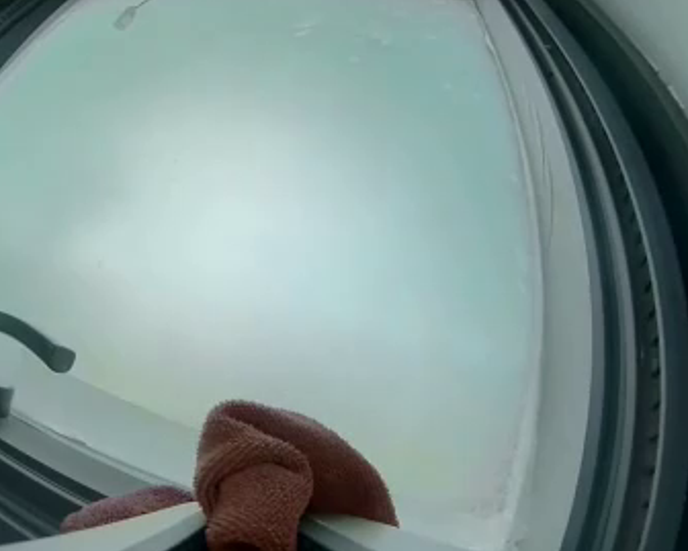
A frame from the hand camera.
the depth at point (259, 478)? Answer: About 7.2 cm.
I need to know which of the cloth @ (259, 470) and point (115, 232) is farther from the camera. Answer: Point (115, 232).
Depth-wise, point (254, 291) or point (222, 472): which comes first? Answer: Point (222, 472).
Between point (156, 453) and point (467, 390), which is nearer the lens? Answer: Point (156, 453).
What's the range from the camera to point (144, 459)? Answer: About 12.6 cm.
